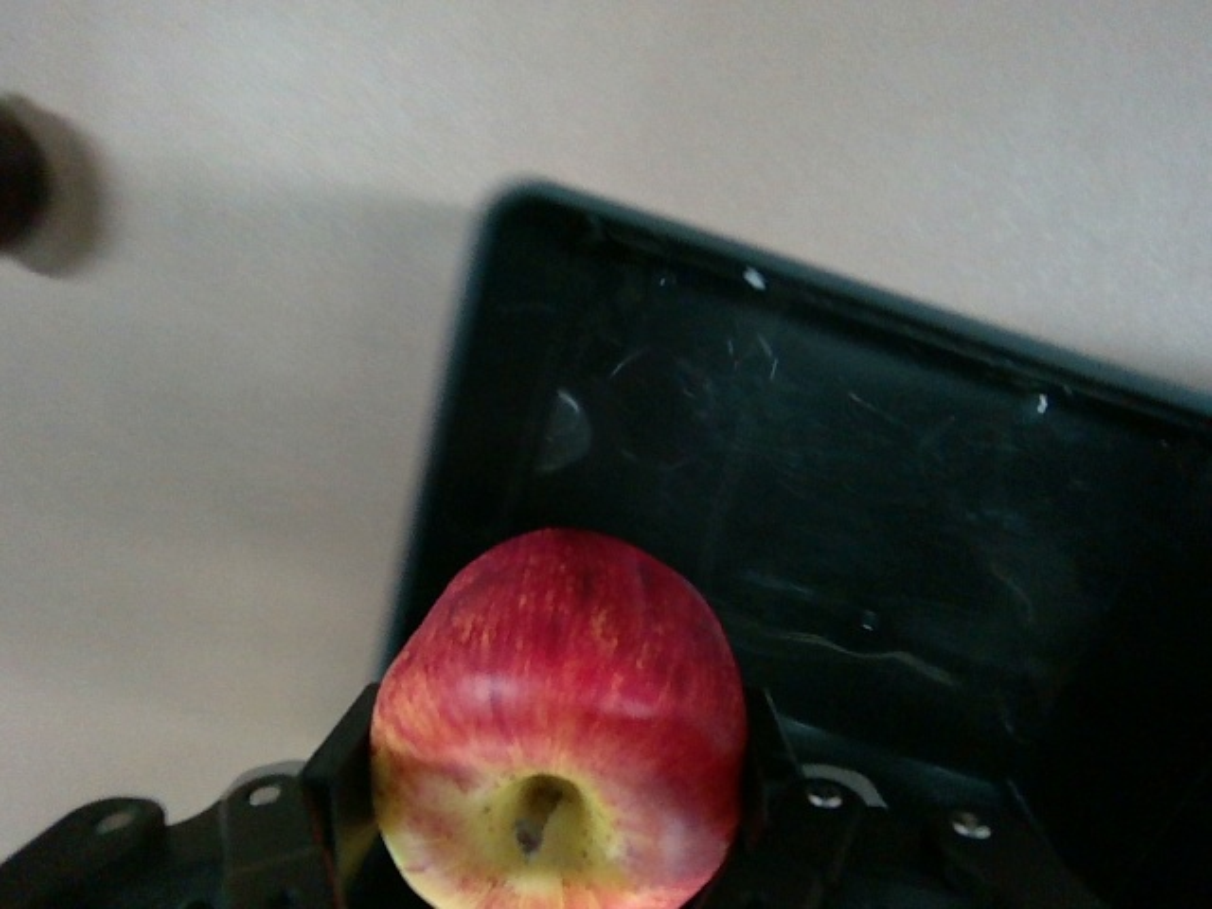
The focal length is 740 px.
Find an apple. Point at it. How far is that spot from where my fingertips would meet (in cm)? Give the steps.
Where the fingertips would meet: pixel (565, 740), depth ~ 16.4 cm
Apple: pixel (557, 730), depth ~ 11.7 cm
Ahead = object depth - fingertip depth = 11.7 - 16.4 = -4.7 cm
Right of the fingertips ~ 0.2 cm
Down from the fingertips ~ -2.0 cm
Distance = sqrt(ahead**2 + right**2 + down**2) = sqrt((-4.7)**2 + 0.2**2 + (-2.0)**2) = 5.1 cm
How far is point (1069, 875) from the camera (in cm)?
9.3
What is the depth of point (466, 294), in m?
0.173
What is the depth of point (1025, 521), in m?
0.272
